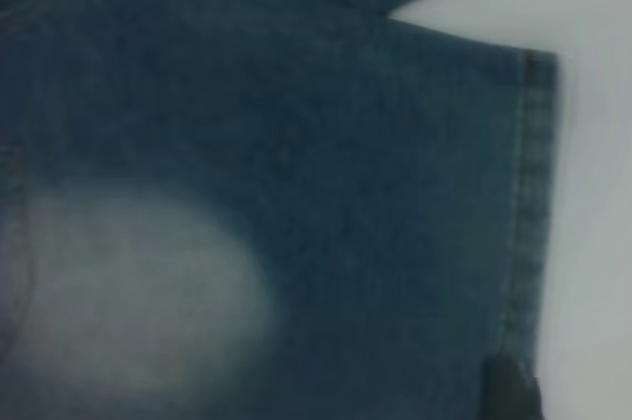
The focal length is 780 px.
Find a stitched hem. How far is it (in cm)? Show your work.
Pixel: (534, 150)
Opposite edges: (512, 208), (548, 211)
Apparent size = sqrt((548 - 512)**2 + (211 - 208)**2) = 36 px
Actual size ~ 1.5 cm
Depth = focal length * actual size / apparent size = 780 * 1.5 / 36 = 32.5 cm
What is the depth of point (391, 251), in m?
0.338
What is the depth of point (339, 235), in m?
0.344
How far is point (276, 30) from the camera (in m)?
0.367
